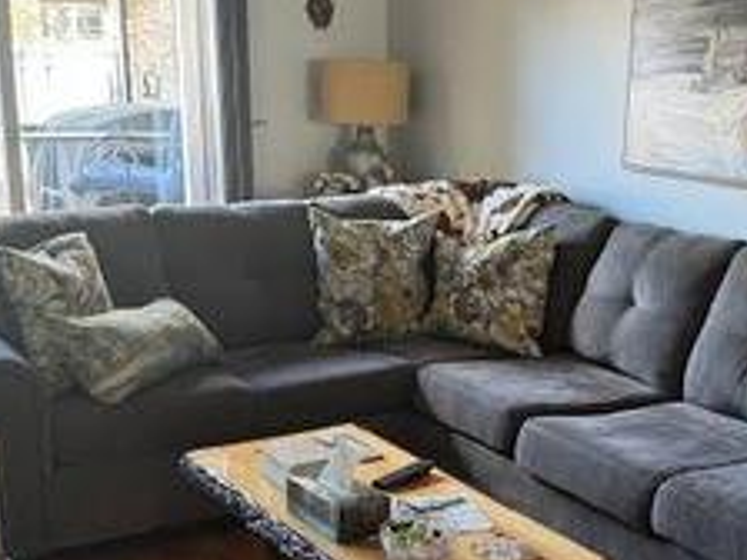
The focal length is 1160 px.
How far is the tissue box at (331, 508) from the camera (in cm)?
238.1
